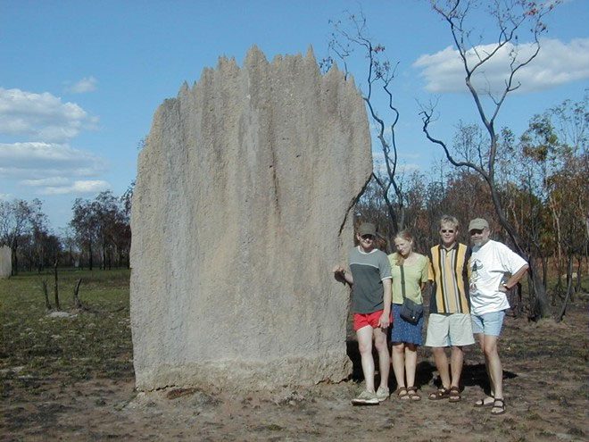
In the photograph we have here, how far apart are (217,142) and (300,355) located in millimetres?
2305

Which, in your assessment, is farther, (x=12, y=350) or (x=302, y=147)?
(x=12, y=350)

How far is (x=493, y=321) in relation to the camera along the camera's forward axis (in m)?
6.59

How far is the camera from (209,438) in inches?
231

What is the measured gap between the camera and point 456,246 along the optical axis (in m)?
6.80

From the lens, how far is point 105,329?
1309 cm

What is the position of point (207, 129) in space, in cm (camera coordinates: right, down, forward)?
(-88, -93, 716)

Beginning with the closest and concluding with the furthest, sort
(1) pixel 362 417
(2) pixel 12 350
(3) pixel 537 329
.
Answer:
(1) pixel 362 417 → (2) pixel 12 350 → (3) pixel 537 329

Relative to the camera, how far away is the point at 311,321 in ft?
23.3

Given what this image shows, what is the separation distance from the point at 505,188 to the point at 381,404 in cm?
1261

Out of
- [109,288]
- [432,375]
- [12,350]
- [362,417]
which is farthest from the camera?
[109,288]

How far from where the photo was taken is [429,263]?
696cm

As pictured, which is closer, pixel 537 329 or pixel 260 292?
pixel 260 292

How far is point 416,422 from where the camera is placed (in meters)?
6.27

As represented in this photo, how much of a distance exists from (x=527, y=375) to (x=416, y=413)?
2.32 meters

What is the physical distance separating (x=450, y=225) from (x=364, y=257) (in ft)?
2.89

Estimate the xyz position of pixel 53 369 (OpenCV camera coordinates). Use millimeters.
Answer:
(-3054, 1874, 8938)

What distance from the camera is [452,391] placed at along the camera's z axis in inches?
275

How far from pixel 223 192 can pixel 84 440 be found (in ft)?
8.75

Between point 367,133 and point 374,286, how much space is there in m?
1.66

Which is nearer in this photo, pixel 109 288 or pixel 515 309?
pixel 515 309

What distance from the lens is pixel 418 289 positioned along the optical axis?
22.9 ft

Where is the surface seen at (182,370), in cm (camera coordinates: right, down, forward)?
(-111, 148, 702)
